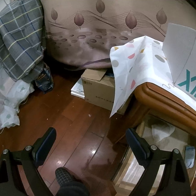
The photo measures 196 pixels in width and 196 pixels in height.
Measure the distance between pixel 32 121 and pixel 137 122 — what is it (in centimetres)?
71.2

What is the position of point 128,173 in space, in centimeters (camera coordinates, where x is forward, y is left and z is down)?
(21.2, -10.4, 23.8)

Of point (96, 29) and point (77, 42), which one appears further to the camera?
point (77, 42)

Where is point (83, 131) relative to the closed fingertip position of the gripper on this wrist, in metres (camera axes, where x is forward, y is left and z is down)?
(0.427, 0.080, 0.168)

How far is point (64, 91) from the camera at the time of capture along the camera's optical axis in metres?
0.759

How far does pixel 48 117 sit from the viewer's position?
0.606 metres

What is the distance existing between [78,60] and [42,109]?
469 millimetres

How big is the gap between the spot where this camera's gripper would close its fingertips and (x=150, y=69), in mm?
146

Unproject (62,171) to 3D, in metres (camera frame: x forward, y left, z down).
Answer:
(0.354, 0.181, 0.395)

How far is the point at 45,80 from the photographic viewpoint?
0.661m

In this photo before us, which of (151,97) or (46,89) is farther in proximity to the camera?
(46,89)

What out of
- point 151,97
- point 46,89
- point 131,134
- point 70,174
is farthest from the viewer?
point 46,89

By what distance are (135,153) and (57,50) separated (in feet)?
2.450

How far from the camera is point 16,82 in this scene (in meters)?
0.542

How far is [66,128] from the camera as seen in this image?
1.840ft

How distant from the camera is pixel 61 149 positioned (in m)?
0.476

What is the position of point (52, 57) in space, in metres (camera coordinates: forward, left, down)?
(0.691, 0.395, -0.367)

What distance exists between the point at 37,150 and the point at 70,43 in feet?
2.014

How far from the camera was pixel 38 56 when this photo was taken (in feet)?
1.672

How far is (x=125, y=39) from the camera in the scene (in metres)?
0.396

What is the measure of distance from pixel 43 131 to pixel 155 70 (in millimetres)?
686

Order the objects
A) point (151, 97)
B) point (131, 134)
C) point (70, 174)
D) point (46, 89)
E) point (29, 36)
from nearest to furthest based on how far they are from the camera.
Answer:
point (131, 134)
point (151, 97)
point (70, 174)
point (29, 36)
point (46, 89)

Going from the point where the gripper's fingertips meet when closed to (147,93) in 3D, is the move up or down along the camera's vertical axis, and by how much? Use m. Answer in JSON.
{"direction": "up", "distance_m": 0.049}

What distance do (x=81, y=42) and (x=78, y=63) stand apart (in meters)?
0.150

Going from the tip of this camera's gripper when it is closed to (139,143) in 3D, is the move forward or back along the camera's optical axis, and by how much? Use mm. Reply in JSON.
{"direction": "back", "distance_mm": 51}

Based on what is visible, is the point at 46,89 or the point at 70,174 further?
the point at 46,89

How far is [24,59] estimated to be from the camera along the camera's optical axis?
1.396ft
